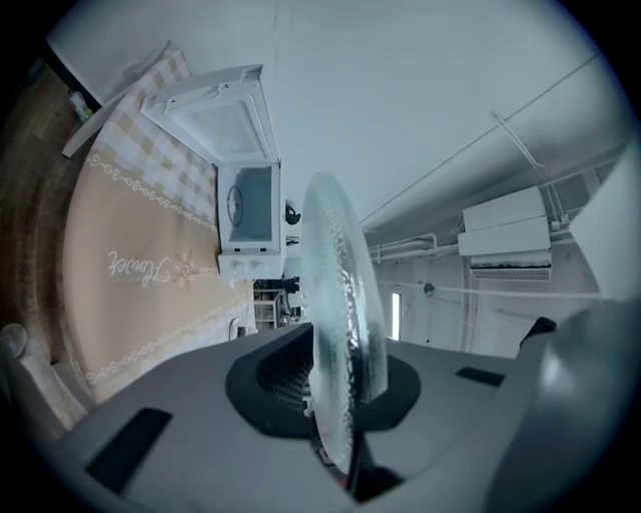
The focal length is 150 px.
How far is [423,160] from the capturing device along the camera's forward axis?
868 mm

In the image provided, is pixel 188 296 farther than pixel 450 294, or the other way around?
pixel 450 294

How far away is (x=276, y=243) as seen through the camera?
54.3cm

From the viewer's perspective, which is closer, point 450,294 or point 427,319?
point 450,294

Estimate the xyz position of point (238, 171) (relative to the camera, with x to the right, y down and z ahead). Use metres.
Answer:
(-0.292, -0.299, 0.461)

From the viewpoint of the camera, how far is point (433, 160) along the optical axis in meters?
0.843

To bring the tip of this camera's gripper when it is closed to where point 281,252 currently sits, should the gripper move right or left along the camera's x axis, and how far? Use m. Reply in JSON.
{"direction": "left", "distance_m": 0.154}

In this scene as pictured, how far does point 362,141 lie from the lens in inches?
30.73

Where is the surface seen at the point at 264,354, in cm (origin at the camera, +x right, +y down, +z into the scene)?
(-2.9, 5.2, 6.8)

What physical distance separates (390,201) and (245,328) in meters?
1.827

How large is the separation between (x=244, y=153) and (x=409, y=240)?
235.7cm

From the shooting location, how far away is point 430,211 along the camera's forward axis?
6.142 ft

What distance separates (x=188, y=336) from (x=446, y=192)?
213.9 centimetres

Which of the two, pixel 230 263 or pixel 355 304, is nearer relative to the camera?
pixel 355 304

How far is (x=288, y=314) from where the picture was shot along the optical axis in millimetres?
2671

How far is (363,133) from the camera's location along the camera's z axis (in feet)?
2.345

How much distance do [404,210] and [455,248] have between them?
0.830 meters

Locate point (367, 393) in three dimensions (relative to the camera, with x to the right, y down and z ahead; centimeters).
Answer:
(2.4, 7.3, 6.1)

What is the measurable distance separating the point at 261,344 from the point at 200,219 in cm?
49.6

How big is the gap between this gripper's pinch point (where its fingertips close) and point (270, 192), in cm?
51.3

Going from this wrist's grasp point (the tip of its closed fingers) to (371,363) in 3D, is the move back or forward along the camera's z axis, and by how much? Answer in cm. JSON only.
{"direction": "back", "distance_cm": 4.3}

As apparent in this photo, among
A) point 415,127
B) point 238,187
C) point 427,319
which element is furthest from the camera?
point 427,319

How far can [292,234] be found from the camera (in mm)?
3349

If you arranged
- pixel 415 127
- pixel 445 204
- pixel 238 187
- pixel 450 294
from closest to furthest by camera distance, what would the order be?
pixel 238 187 < pixel 415 127 < pixel 445 204 < pixel 450 294

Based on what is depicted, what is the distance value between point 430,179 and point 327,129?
1015 millimetres

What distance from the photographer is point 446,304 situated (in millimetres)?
2222

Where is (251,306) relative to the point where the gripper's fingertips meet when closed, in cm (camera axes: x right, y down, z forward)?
(-46.1, 28.0, 80.9)
